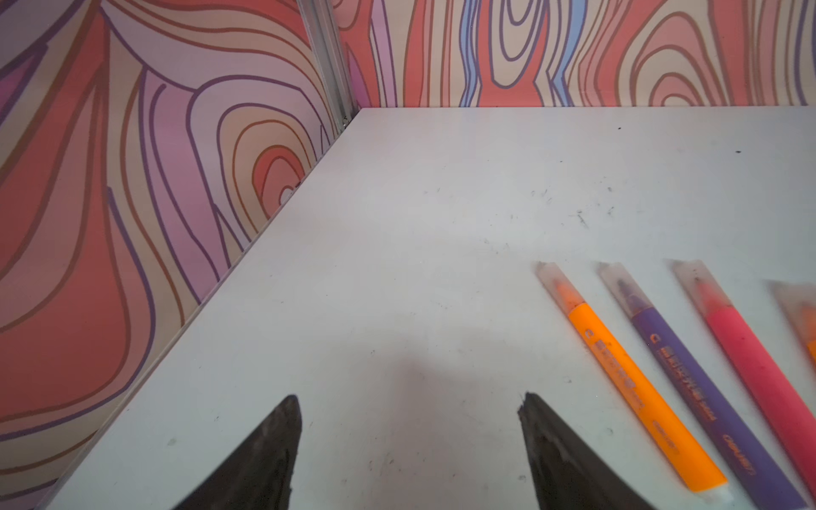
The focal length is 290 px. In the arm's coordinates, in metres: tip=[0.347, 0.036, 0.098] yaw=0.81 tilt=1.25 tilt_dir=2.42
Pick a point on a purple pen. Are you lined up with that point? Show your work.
Purple pen: pixel (706, 398)
Spot straight below the gripper: (426, 470)
Gap right in the picture ≈ 0.149 m
Gap up in the picture ≈ 0.023 m
Picture right, in the arm's axes = (cos(yaw), sin(yaw)) = (cos(0.81), sin(0.81)) = (0.689, 0.724)
Picture up, in the arm's axes = (-sin(yaw), cos(yaw)) = (-0.724, 0.689)
Move = gap right × picture right + gap up × picture up = 0.149 × (0.689, 0.724) + 0.023 × (-0.724, 0.689) = (0.086, 0.124) m
New position = tip + move = (0.347, 0.036) + (0.086, 0.124) = (0.433, 0.160) m
Length of the move = √(0.086² + 0.124²) = 0.151 m
Lined up (within 0.02 m)? 0.151 ≥ 0.02, so no
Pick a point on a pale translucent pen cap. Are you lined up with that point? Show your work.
Pale translucent pen cap: pixel (557, 283)
Spot straight below the gripper: (426, 470)
Gap right in the picture ≈ 0.099 m
Gap up in the picture ≈ 0.099 m
Picture right, in the arm's axes = (cos(yaw), sin(yaw)) = (cos(0.81), sin(0.81)) = (0.689, 0.724)
Picture up, in the arm's axes = (-sin(yaw), cos(yaw)) = (-0.724, 0.689)
Move = gap right × picture right + gap up × picture up = 0.099 × (0.689, 0.724) + 0.099 × (-0.724, 0.689) = (-0.003, 0.140) m
New position = tip + move = (0.347, 0.036) + (-0.003, 0.140) = (0.344, 0.176) m
Length of the move = √((-0.003)² + 0.140²) = 0.140 m
Lined up (within 0.02 m)? 0.140 ≥ 0.02, so no
